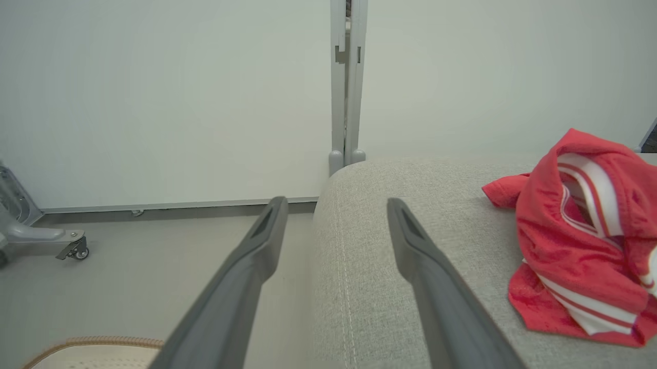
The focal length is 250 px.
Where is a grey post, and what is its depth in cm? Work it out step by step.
Location: (346, 76)
Edge pixels: (331, 87), (362, 88)
Apparent size = sqrt((362 - 331)**2 + (88 - 87)**2) = 31 px
True size ~ 7.7 cm
Distance = focal length * true size / apparent size = 250 * 7.7 / 31 = 62.1 cm
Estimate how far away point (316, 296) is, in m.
0.282
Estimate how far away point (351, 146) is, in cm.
70.8
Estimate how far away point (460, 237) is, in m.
0.257
